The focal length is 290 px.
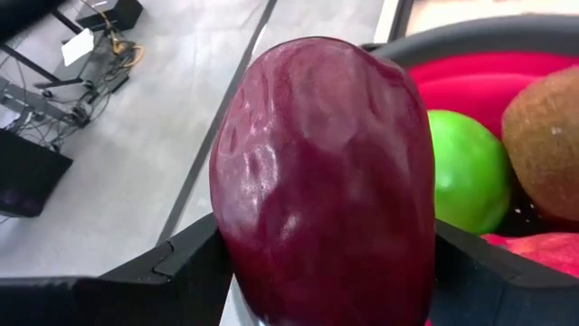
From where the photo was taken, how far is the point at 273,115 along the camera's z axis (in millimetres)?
69

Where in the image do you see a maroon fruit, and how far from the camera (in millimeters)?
(330, 181), 66 millimeters

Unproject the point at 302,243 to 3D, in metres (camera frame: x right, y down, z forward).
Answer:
(0.002, 0.018, 0.068)

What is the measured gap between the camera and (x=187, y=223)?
1.537 meters

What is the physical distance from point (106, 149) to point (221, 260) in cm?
239.0

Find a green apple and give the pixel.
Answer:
[469, 170]

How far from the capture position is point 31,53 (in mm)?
3039

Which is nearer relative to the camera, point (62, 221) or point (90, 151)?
point (62, 221)

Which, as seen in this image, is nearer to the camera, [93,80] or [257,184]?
[257,184]

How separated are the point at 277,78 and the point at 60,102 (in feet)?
10.497

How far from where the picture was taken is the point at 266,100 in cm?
7.2

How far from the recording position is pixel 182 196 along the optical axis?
1627 millimetres

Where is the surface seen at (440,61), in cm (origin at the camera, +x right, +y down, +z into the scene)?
(8.5, -6.0, 16.7)

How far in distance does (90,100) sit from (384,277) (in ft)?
9.703

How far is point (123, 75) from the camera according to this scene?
2.368 m

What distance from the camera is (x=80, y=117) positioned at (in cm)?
231.7

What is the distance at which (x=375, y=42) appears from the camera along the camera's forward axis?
1.476 feet

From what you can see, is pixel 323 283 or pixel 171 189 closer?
pixel 323 283

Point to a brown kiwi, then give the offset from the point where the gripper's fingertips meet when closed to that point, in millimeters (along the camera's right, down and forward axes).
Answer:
(543,144), offset (93, -28, 10)

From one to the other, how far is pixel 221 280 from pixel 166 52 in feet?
8.495
